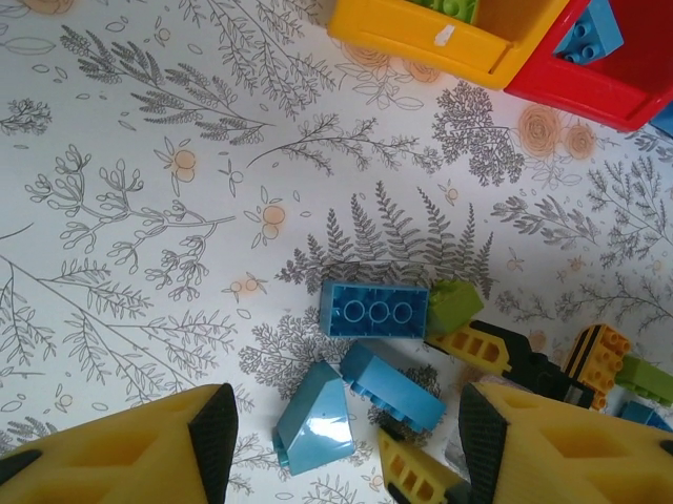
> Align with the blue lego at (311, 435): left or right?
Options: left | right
left
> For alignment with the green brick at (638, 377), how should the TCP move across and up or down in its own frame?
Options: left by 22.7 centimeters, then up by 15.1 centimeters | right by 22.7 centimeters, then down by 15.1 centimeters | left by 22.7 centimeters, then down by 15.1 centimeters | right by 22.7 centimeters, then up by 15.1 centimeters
right by 22.7 centimeters, then down by 15.1 centimeters
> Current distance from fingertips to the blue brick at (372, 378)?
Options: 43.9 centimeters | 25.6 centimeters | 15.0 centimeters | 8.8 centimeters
15.0 centimeters
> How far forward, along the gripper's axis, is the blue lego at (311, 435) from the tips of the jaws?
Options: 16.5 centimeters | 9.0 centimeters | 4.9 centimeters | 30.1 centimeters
9.0 centimeters
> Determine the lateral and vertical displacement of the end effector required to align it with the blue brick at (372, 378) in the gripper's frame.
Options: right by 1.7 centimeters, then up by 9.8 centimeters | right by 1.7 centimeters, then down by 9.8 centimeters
right by 1.7 centimeters, then down by 9.8 centimeters
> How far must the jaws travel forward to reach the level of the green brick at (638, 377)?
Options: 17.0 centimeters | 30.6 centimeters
17.0 centimeters
